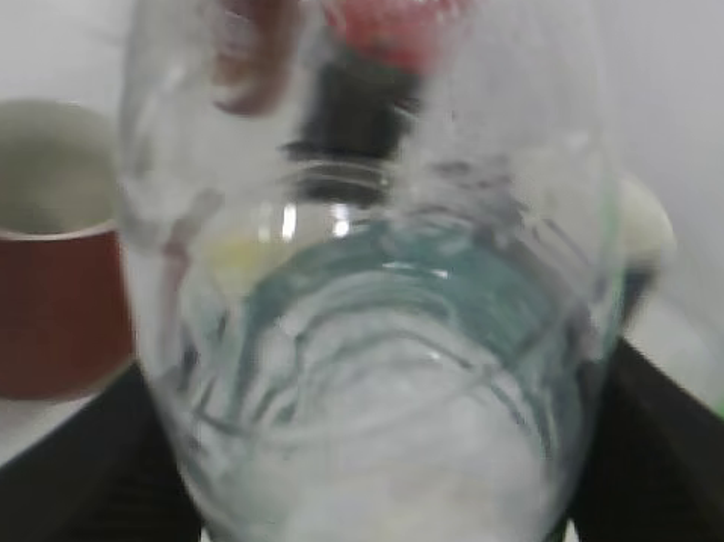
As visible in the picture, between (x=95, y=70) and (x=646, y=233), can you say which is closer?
(x=646, y=233)

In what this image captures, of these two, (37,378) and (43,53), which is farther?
(43,53)

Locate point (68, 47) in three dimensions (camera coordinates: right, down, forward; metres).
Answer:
(-0.167, -0.128, 0.425)

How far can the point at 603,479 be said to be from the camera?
0.323 ft

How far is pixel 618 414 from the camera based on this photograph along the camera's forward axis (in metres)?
0.091

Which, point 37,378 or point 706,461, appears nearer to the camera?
point 706,461

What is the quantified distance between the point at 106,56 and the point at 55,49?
2.7cm

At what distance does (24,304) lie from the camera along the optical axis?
25.8 centimetres

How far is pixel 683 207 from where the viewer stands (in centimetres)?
40.7

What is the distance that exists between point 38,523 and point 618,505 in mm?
65

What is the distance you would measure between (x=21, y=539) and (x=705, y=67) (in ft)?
1.255

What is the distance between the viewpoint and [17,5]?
43.9 cm

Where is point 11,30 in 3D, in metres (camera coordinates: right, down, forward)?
(-0.197, -0.136, 0.422)

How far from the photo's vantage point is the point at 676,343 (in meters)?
0.411

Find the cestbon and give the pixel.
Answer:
[372,335]

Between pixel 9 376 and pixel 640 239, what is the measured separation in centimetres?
27.2

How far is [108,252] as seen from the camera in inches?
10.54

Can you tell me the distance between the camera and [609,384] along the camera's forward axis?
0.309ft
